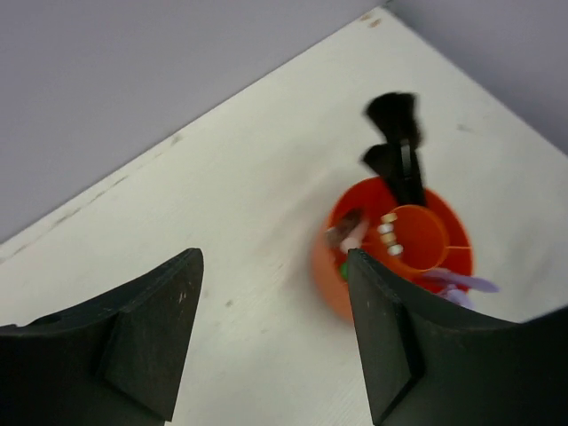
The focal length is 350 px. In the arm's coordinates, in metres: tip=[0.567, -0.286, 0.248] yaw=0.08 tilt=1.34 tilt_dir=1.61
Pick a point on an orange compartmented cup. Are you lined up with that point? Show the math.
Orange compartmented cup: at (430, 234)
Going straight down, the gripper lands at: (246, 331)
Offset right in the image ≈ 0.160 m
Offset up in the image ≈ 0.073 m
Image right, in the arm's axes = (cos(yaw), sin(yaw)) = (cos(0.08), sin(0.08)) = (0.997, 0.080)
Image up, in the arm's axes = (-sin(yaw), cos(yaw)) = (-0.080, 0.997)
Move = offset right * image right + offset up * image up = 0.160 * (0.997, 0.080) + 0.073 * (-0.080, 0.997) = (0.154, 0.086) m
New position = tip + move = (0.567, -0.286) + (0.154, 0.086) = (0.721, -0.200) m
Distance to move = sqrt(0.154^2 + 0.086^2) = 0.176 m
Lined up (within 0.02 m)? 0.176 >= 0.02, so no
